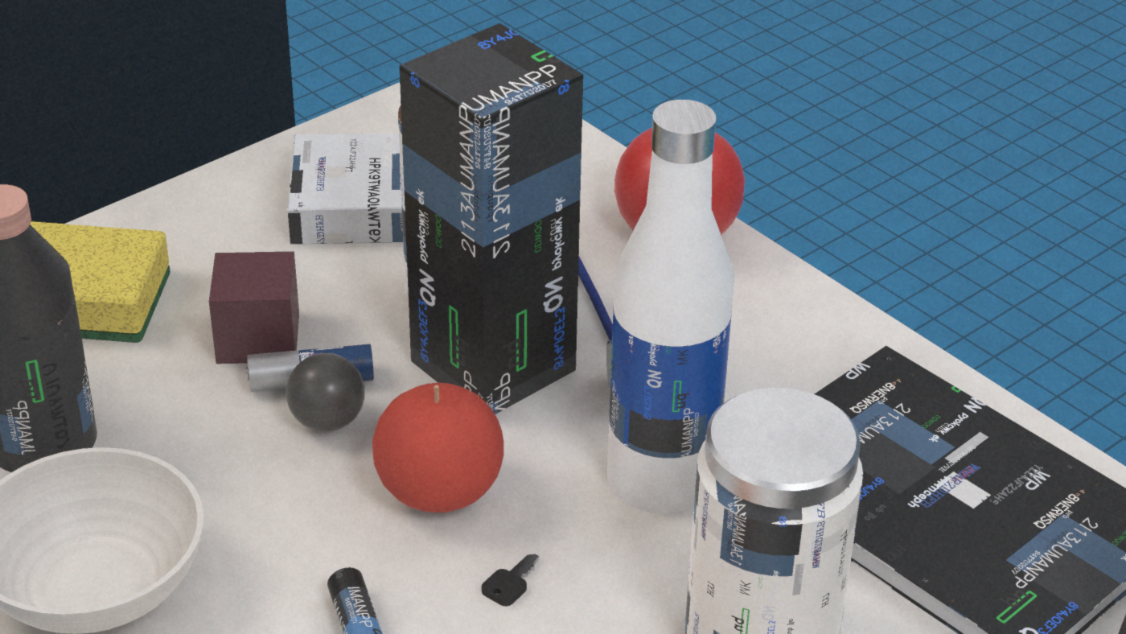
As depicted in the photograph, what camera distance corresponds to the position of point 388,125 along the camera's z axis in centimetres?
138.5

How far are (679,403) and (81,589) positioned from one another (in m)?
0.317

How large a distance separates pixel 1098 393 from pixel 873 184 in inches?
17.26

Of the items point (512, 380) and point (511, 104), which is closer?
point (511, 104)

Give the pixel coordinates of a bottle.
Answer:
(669, 320)

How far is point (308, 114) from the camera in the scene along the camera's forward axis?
2.628m

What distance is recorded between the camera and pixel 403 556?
3.497ft

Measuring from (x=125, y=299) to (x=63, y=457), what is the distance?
5.75 inches

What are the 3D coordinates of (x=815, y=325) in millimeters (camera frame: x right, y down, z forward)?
(150, 5, 1222)

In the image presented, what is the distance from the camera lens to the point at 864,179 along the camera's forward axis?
2.533 metres

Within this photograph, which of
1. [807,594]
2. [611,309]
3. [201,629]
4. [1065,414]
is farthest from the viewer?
[1065,414]

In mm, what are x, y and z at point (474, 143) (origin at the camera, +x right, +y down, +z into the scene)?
(-45, -88, 1040)

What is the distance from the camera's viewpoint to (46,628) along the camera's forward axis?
3.249ft

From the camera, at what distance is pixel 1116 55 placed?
277.3cm

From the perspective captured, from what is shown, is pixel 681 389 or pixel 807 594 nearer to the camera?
pixel 807 594

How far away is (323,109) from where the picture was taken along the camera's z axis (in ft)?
8.653

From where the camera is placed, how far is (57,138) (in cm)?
158.5

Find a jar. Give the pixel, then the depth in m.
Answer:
(774,516), 0.922 m

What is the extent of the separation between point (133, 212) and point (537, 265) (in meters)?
0.321
